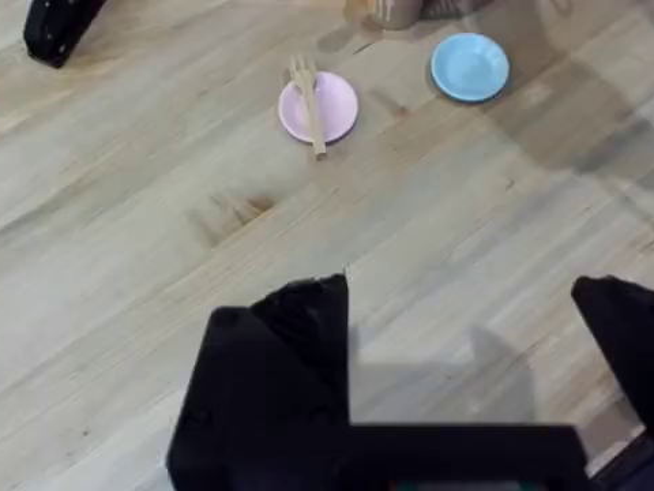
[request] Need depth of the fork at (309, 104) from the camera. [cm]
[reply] 50.2 cm
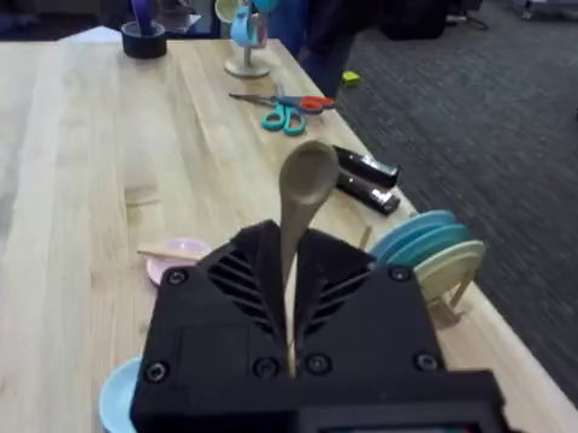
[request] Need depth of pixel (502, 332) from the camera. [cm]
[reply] 51.0 cm
